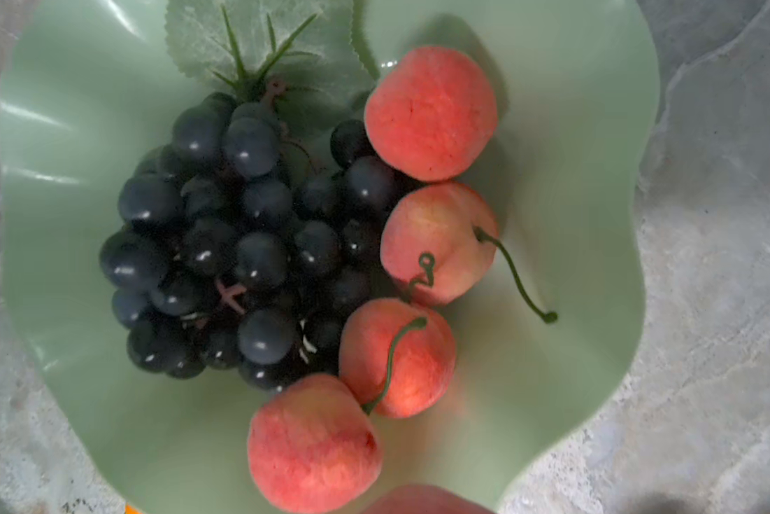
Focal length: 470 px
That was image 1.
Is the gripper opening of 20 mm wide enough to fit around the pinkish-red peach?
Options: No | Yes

No

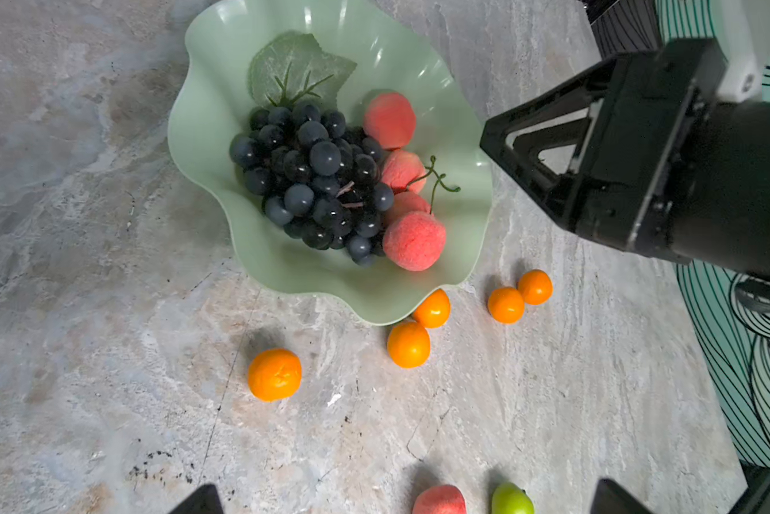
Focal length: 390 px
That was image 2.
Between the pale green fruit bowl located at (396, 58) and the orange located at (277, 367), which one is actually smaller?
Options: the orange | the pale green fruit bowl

the orange

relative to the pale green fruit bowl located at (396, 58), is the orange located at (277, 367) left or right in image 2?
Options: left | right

left

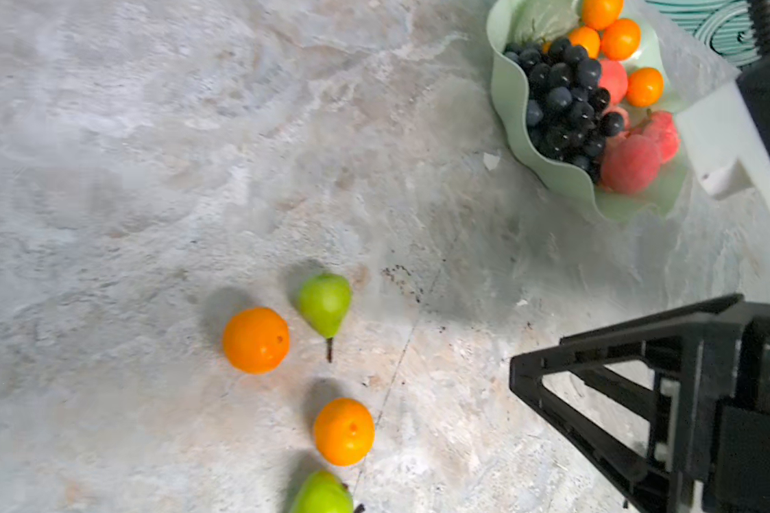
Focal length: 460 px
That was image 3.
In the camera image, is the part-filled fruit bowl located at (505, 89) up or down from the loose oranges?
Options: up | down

up

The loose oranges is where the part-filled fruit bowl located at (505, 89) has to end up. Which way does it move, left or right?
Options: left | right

left

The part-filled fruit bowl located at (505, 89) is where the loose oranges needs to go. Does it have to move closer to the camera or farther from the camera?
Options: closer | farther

farther

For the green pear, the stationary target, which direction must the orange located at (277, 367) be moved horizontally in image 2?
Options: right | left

right

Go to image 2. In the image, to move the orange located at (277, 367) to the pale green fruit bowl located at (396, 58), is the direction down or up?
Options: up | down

up

